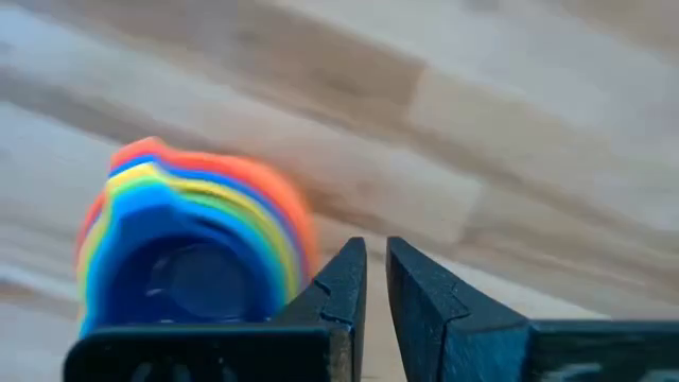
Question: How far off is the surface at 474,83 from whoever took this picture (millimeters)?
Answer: approx. 168 mm

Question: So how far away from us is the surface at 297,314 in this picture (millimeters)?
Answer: approx. 60 mm

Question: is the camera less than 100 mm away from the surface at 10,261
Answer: no

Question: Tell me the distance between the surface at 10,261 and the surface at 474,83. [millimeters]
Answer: approx. 255 mm

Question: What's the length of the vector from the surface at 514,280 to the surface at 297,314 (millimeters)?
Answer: approx. 160 mm

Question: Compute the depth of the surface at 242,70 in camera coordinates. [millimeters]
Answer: approx. 165 mm

